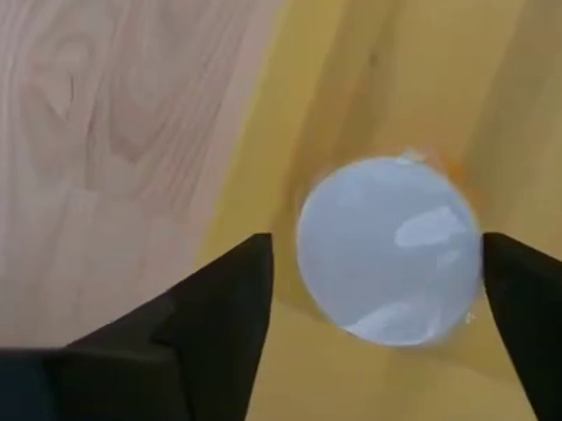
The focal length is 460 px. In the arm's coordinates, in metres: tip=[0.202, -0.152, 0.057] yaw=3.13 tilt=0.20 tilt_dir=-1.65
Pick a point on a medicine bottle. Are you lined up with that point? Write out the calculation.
Medicine bottle: at (388, 249)
Going straight down, the gripper lands at: (381, 255)
Offset right in the picture ≈ 0.000 m
Offset up in the picture ≈ 0.005 m
Picture right, in the arm's axes = (cos(yaw), sin(yaw)) = (cos(3.13), sin(3.13)) = (-1.000, 0.012)
Picture up, in the arm's axes = (-sin(yaw), cos(yaw)) = (-0.012, -1.000)
Move = offset right × picture right + offset up × picture up = 0.000 × (-1.000, 0.012) + 0.005 × (-0.012, -1.000) = (0.000, -0.005) m
Goal = tip + move = (0.202, -0.152) + (0.000, -0.005) = (0.202, -0.157) m
Length of the move = √(0.000² + (-0.005)²) = 0.005 m
Lined up (within 0.02 m)? 0.005 < 0.02, so yes
